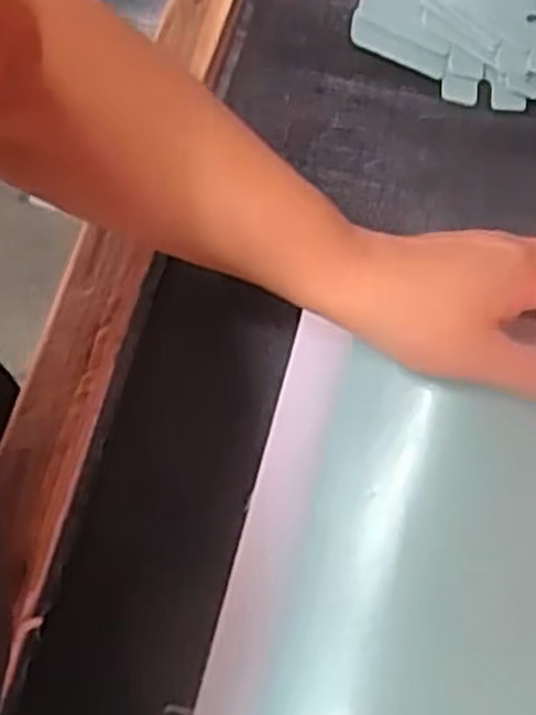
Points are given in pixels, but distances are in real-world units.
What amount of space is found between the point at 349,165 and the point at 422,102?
0.052 meters

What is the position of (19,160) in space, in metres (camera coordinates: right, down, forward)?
(-0.094, -0.076, 0.337)

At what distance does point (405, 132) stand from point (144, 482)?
221 millimetres

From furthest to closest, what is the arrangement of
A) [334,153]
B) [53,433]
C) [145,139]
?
[334,153], [53,433], [145,139]

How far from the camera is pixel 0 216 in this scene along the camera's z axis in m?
1.428

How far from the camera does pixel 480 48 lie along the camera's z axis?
44.2 centimetres

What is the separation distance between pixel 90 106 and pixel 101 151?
0.055ft

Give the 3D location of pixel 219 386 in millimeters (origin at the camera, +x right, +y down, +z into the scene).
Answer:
(-23, 14, 424)

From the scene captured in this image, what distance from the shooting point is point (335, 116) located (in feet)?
1.472

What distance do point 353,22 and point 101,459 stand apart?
0.262m

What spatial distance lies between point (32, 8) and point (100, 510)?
22.3 cm

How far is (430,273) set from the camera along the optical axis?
13.44 inches

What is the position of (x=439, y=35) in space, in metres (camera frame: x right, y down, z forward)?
(0.091, -0.171, 0.447)

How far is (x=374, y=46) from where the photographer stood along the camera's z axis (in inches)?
17.83

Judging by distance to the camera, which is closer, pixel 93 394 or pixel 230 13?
pixel 93 394

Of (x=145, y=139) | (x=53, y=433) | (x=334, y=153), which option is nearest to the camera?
(x=145, y=139)

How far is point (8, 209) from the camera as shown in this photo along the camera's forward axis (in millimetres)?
1429

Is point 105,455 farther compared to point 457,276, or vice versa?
point 105,455

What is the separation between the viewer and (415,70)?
448mm

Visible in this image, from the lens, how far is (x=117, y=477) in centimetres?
42.0

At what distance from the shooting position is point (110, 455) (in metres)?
0.420

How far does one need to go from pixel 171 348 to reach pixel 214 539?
94 millimetres

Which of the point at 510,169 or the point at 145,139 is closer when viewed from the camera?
the point at 145,139
